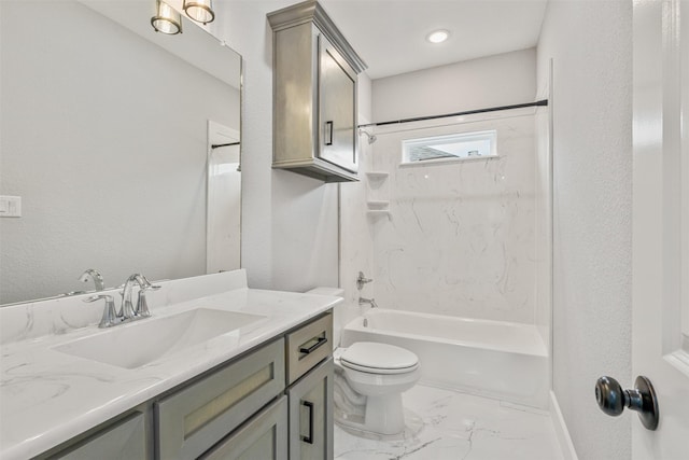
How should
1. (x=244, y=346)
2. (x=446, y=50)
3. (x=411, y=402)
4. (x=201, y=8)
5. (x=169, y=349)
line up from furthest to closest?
1. (x=446, y=50)
2. (x=411, y=402)
3. (x=201, y=8)
4. (x=169, y=349)
5. (x=244, y=346)

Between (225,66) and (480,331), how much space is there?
2665mm

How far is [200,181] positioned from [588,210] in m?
1.56

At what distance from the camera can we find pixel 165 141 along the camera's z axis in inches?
52.0

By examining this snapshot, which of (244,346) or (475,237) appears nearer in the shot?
(244,346)

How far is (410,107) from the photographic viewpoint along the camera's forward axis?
3.19 m

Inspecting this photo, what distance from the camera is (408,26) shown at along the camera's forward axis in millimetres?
2408

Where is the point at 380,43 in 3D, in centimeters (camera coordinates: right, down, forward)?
(29, -147, 265)

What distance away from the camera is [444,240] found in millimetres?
3072

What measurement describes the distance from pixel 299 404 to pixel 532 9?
8.93 ft

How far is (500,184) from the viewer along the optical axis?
2889mm

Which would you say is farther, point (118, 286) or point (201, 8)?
point (201, 8)

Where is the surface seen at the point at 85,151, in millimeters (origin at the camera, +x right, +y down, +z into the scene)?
(-820, -249, 1061)

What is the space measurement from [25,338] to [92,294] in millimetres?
185

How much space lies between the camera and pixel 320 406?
1.26 meters

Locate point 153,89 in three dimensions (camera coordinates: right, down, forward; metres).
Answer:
(-0.73, -0.53, 1.28)

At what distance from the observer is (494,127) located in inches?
114

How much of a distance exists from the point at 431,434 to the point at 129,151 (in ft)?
6.68

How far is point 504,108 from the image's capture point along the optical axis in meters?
2.38

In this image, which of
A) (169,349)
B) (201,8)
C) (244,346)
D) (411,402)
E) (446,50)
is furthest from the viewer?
(446,50)

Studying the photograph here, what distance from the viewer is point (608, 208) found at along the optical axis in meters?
1.04

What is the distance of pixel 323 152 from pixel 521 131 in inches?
77.4

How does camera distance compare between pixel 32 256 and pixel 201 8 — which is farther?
pixel 201 8
